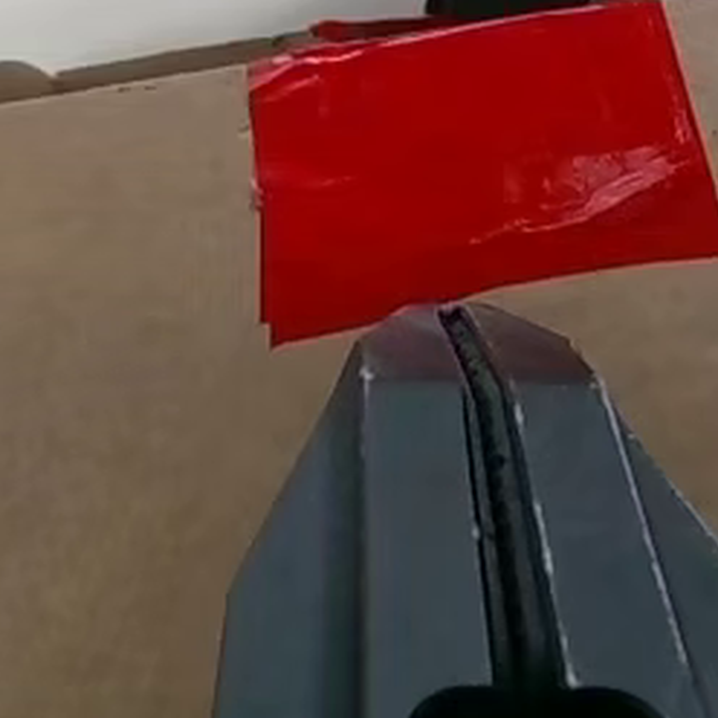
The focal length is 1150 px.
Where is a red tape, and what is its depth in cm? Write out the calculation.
Location: (438, 166)
Edge pixels: (263, 200), (694, 115)
Span in the image = √((694 − 263)² + (200 − 115)²) = 439 px
True span ≈ 4.7 cm
Depth = focal length × true span / span in the image = 1150 × 4.7 / 439 = 12.3 cm
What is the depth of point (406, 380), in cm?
7.5
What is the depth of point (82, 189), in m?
0.133
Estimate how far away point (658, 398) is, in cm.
10.4
